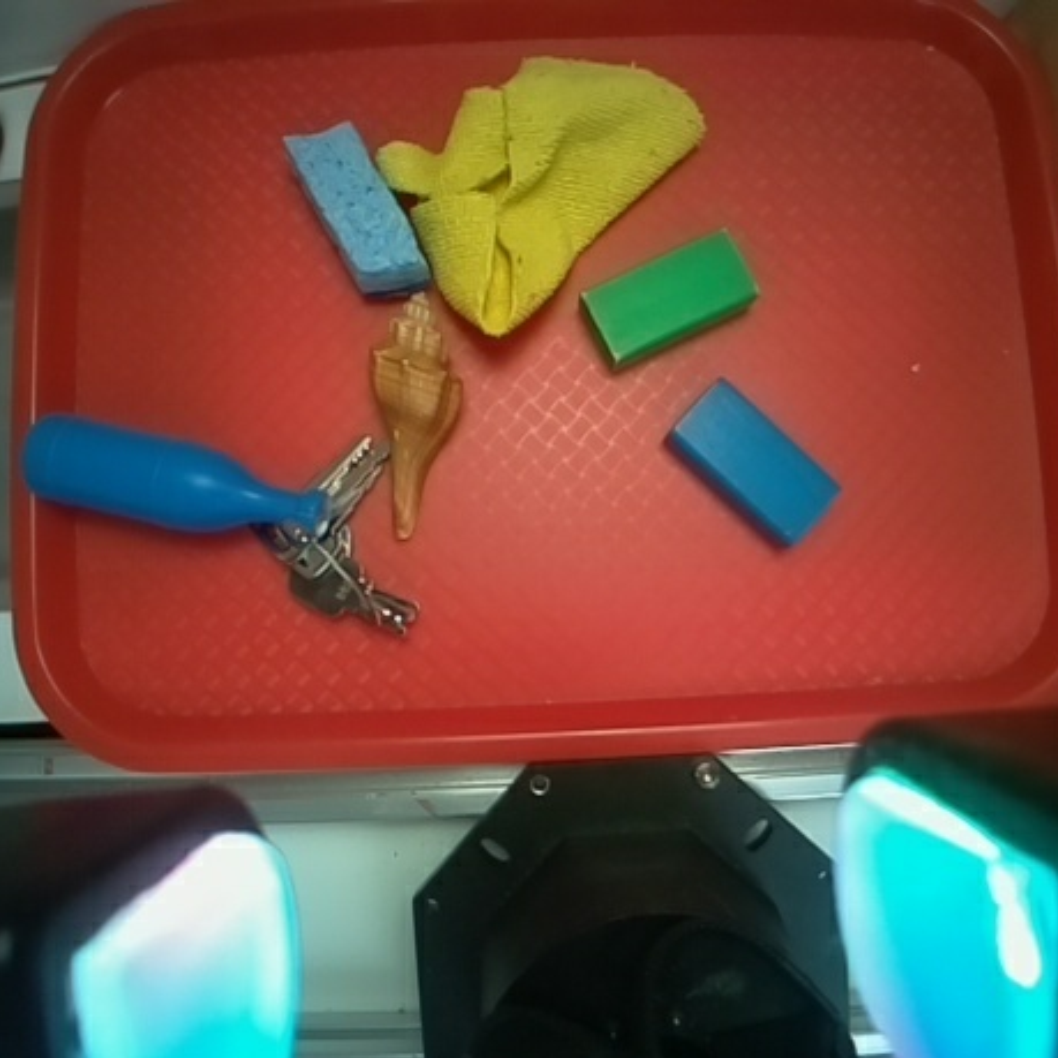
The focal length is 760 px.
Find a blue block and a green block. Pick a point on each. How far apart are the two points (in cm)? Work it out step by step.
Blue block: at (754, 462), depth: about 27.9 cm
Green block: at (667, 298), depth: about 27.4 cm
Difference in the image plane: about 6.7 cm
Depth difference = 27.9 - 27.4 = 0.5 cm
Total distance = sqrt(difference in the image plane^2 + depth difference^2) = sqrt(6.7^2 + 0.5^2) = 6.7 cm
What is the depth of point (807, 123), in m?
0.30
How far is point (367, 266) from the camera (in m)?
0.27
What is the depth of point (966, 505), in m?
0.29
